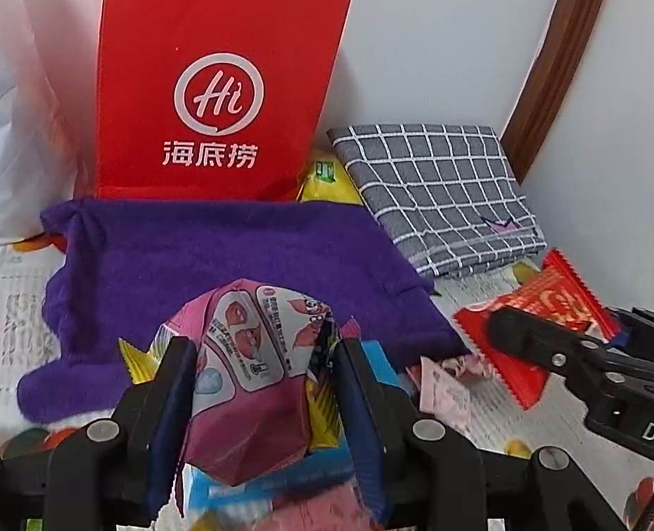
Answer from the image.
what depth is the spot at pixel <501, 205> at
A) 0.297 m
B) 3.088 m
C) 1.415 m
D) 0.648 m
D)
Is the distance from the camera to the spot at pixel <608, 389> smaller than the distance from the camera to the spot at pixel <589, 358>?
A) Yes
B) No
A)
How far does the camera sit from the spot at pixel <458, 45>?
A) 0.565 m
B) 0.138 m
C) 0.353 m
D) 0.221 m
A)
Does the spot at pixel <564, 312> appear deeper in the image than the spot at pixel <205, 492>?
A) Yes
B) No
B)
I want to know how far the spot at pixel <614, 277> is from the camera.
A) 1.014 m
B) 0.619 m
B)
